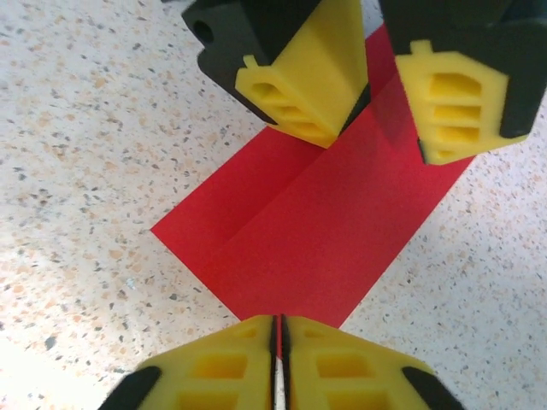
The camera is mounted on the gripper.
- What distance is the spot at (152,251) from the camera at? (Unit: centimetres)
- Around 14.5 cm
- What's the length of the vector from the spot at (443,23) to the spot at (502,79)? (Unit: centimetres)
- Around 1.8 cm
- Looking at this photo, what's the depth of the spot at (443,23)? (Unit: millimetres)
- Around 53 mm
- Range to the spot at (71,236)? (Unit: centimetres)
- Around 13.7 cm
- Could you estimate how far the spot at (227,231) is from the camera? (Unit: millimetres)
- Around 155 mm
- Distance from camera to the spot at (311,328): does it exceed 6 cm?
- Yes
